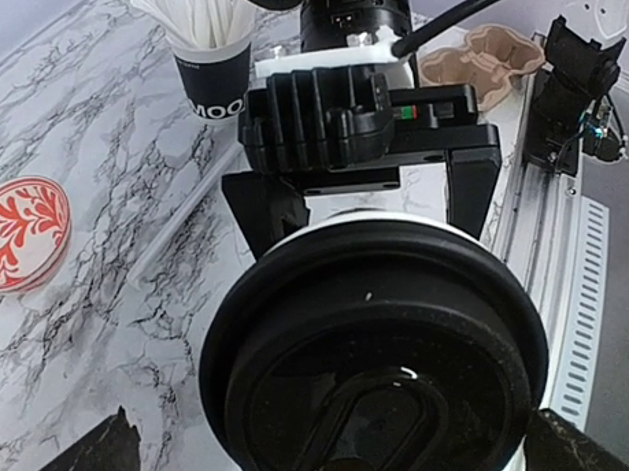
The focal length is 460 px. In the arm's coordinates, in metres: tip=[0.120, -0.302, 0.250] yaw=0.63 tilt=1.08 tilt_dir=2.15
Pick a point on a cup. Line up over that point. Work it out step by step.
Cup: pixel (215, 75)
Spot straight below the gripper: (330, 447)
Gap right in the image: about -0.095 m
Gap up in the image: about 0.347 m
Image right, in the arm's axes = (cos(yaw), sin(yaw)) = (cos(0.63), sin(0.63)) = (0.808, 0.589)
Image up, in the arm's axes = (-sin(yaw), cos(yaw)) = (-0.589, 0.808)
Move = gap right * image right + gap up * image up = -0.095 * (0.808, 0.589) + 0.347 * (-0.589, 0.808) = (-0.281, 0.224) m
Target = tip + move = (0.120, -0.302) + (-0.281, 0.224) = (-0.161, -0.078) m
Length of the move = sqrt((-0.281)^2 + 0.224^2) = 0.359 m
Lined up to begin with (within 0.02 m)? 0.359 >= 0.02, so no
